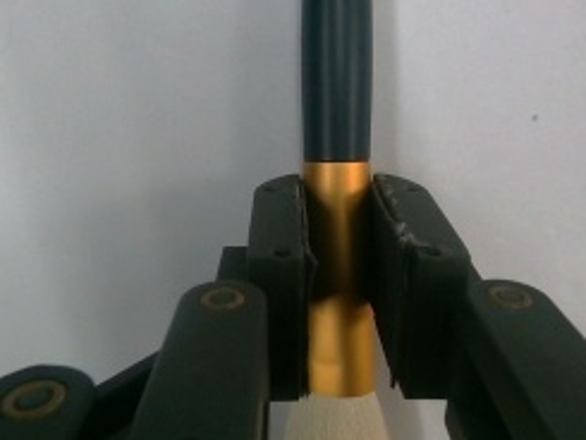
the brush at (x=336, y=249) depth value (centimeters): 9.0
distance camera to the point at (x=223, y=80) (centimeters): 10.5
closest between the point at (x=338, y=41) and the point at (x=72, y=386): point at (x=72, y=386)
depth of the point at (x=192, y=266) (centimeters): 11.3
